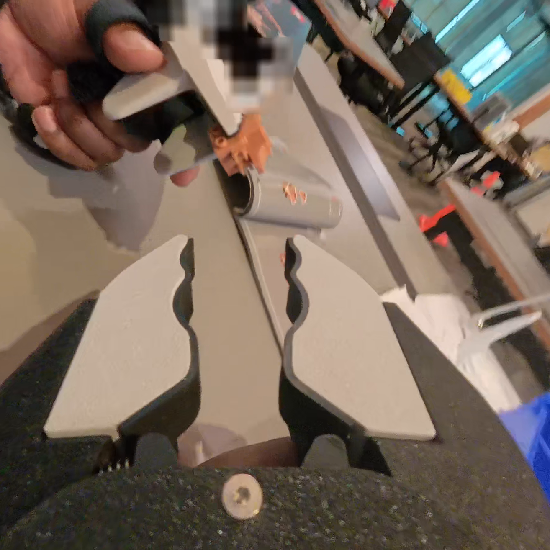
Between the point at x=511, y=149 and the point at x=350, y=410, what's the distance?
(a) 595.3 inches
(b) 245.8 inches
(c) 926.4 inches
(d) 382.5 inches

b

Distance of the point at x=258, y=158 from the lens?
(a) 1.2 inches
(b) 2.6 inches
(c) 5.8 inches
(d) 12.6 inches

c

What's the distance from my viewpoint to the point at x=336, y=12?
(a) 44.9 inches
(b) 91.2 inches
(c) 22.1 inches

b

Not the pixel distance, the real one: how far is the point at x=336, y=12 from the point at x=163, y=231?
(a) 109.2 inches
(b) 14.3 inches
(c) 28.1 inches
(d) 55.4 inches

a

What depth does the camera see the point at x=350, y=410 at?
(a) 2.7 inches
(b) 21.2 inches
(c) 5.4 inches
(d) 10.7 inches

a

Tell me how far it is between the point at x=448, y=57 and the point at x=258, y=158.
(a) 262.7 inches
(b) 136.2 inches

b

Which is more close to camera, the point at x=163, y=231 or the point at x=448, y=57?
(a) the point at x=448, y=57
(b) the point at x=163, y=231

b

